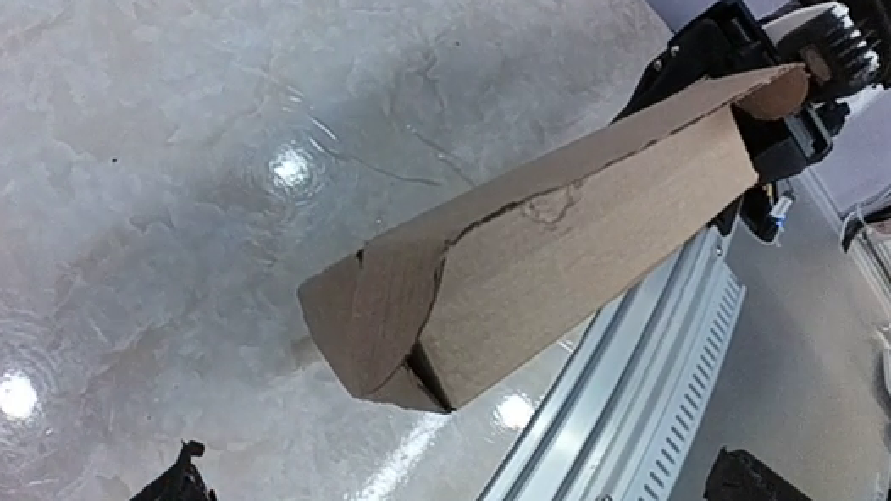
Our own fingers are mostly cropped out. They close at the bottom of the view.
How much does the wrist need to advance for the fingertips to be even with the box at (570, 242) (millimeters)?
92 millimeters

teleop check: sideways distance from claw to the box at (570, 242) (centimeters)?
Right: 3.5 centimeters

